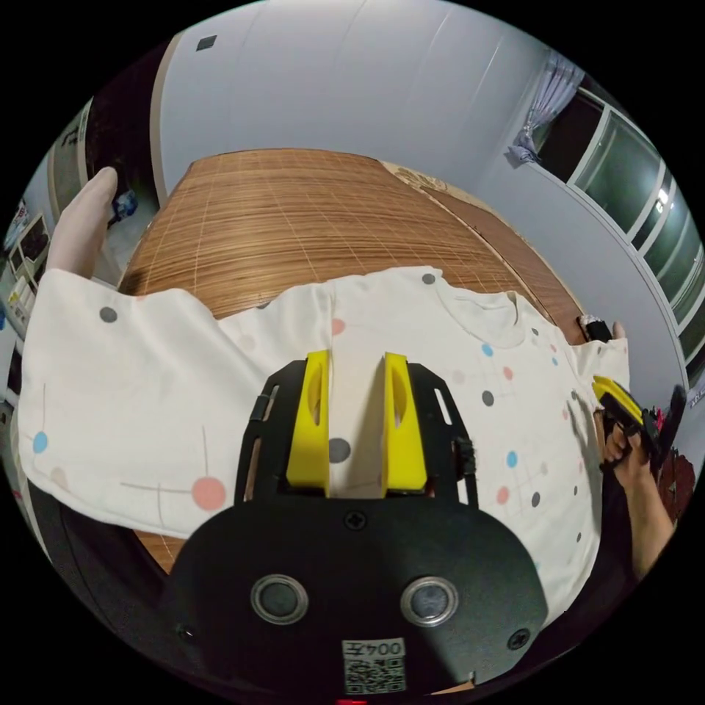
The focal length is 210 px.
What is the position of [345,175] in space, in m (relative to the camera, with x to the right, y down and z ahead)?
(-0.035, -0.612, 0.532)

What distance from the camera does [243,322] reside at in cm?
18.7

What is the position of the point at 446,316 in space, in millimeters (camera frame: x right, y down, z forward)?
(126, -60, 271)

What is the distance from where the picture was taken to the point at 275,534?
4.1 centimetres

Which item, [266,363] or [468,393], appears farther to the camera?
[468,393]

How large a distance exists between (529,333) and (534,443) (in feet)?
0.732

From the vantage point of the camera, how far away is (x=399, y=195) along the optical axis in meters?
0.533

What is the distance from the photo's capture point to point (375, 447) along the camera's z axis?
165 millimetres

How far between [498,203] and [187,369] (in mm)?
2759

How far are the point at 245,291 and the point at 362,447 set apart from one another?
204mm

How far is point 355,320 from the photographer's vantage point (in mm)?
217

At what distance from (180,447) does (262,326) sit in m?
0.128

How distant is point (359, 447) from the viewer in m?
0.162

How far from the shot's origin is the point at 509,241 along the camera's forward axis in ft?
2.257

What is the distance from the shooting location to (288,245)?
26.7 centimetres

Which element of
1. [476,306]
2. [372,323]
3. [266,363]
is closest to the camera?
[266,363]

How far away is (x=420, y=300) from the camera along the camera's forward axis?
0.873ft

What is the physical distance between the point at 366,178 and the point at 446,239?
1.343 feet

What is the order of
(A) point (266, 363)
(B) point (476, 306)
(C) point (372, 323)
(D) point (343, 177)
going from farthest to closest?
(D) point (343, 177), (B) point (476, 306), (C) point (372, 323), (A) point (266, 363)

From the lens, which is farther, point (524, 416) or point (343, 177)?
point (343, 177)

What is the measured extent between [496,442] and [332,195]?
58.0cm

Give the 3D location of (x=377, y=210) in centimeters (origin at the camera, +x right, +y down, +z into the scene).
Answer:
(5.0, -35.2, 41.6)

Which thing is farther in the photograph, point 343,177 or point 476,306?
point 343,177
